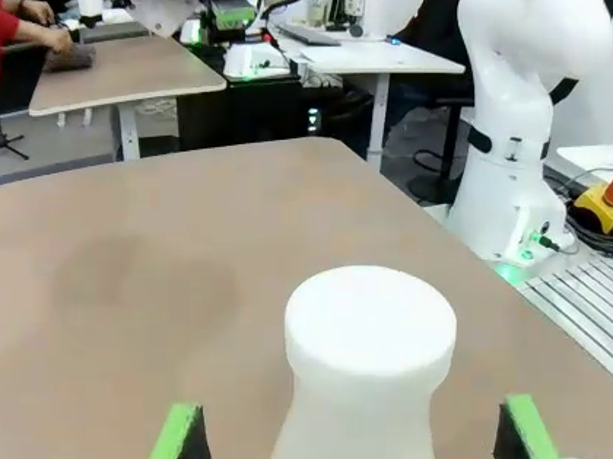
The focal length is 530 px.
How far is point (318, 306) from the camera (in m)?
0.157
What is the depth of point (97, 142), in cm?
312.9
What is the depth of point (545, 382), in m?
0.372
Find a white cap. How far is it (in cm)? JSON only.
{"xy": [358, 321], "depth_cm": 15.3}
